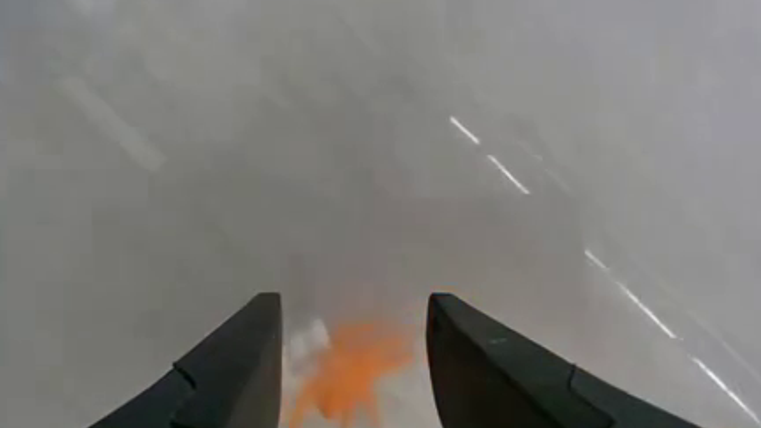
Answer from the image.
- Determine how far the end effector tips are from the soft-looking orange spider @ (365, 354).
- The soft-looking orange spider @ (365, 354) is 24mm away.
